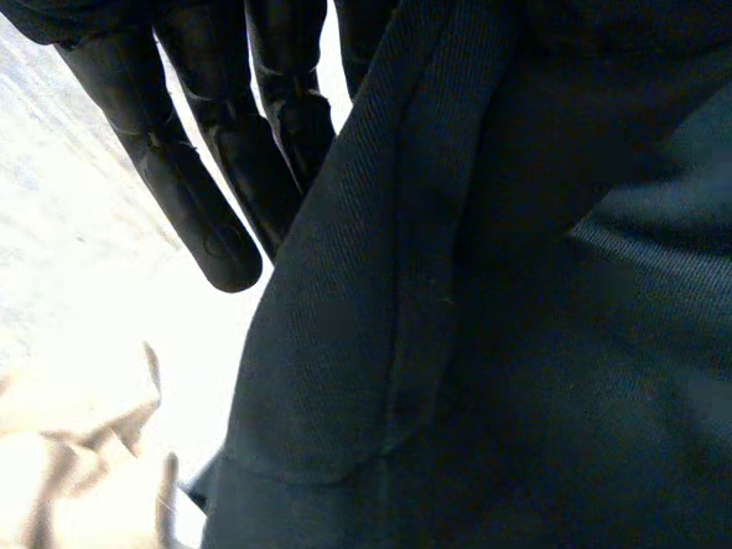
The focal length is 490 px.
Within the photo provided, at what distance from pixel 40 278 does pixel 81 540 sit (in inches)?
15.08

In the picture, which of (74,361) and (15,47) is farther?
(15,47)

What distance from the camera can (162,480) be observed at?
0.23 meters

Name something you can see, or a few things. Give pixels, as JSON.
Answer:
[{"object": "cloth", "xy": [493, 306]}]

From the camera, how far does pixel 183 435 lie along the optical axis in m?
0.28

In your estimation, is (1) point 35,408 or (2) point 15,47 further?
(2) point 15,47

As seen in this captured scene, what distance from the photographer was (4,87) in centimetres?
46.9

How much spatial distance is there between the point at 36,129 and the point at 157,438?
1.255 ft

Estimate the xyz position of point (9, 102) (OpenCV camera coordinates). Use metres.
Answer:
(-0.351, -0.170, 0.472)

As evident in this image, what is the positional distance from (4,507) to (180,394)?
109 millimetres

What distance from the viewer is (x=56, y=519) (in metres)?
0.22

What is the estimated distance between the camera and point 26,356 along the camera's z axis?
0.50 m

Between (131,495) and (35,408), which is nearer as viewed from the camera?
(131,495)

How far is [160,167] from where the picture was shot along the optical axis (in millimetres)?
121

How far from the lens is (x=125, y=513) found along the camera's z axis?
218mm

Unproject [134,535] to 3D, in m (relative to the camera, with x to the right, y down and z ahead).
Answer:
(-0.102, 0.115, 0.208)

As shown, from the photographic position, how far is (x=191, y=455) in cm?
26.1

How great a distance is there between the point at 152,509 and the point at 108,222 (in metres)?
0.41
